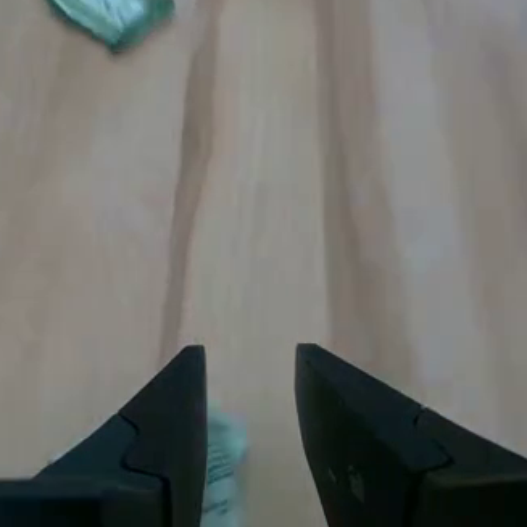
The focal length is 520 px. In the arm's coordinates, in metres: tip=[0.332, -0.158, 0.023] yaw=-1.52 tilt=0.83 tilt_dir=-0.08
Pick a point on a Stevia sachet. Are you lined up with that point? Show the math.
Stevia sachet: pixel (223, 456)
Spot straight below the gripper: (222, 396)
Error right in the image ~ -0.001 m
Error up in the image ~ -0.015 m
Image right, in the arm's axes = (cos(yaw), sin(yaw)) = (cos(-1.52), sin(-1.52)) = (0.051, -0.999)
Image up, in the arm's axes = (-sin(yaw), cos(yaw)) = (0.999, 0.051)
Move = error right * image right + error up * image up = -0.001 * (0.051, -0.999) + (-0.015) * (0.999, 0.051) = (-0.015, 0.000) m
Goal = tip + move = (0.332, -0.158) + (-0.015, 0.000) = (0.317, -0.158) m
Length of the move = sqrt((-0.015)**2 + 0.000**2) = 0.015 m
Lined up (within 0.02 m)? 0.015 < 0.02, so yes
